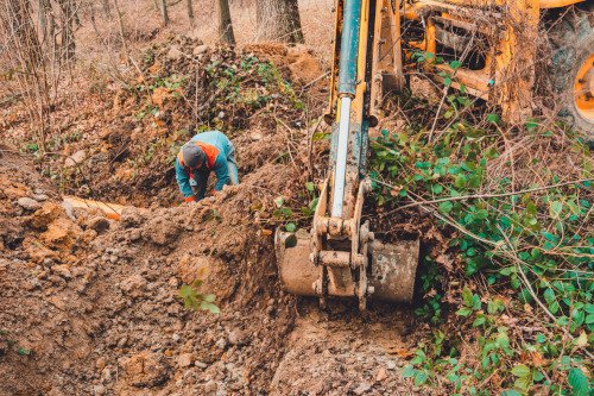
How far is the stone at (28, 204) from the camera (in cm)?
414.5
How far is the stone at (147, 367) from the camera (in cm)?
347.1
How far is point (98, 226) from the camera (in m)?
4.312
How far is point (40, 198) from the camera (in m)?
4.312
